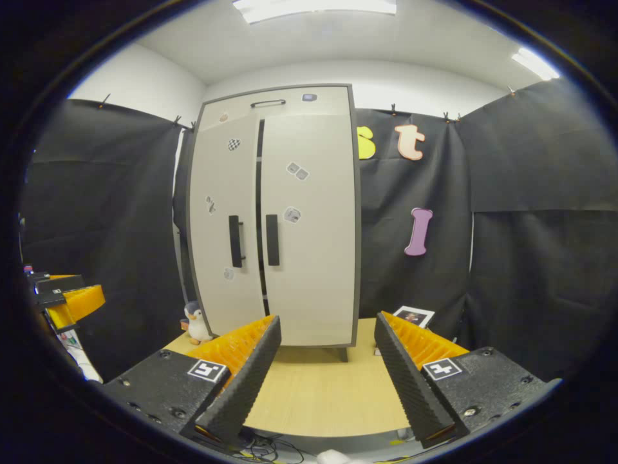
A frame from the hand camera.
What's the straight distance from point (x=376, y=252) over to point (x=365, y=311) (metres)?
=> 0.396 metres
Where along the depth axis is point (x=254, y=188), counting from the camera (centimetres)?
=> 51.3 centimetres
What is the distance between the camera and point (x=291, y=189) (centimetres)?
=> 50.8 centimetres
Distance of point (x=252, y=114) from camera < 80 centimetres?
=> yes
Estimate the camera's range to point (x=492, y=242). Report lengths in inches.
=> 29.2 inches
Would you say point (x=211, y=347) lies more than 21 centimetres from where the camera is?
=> no
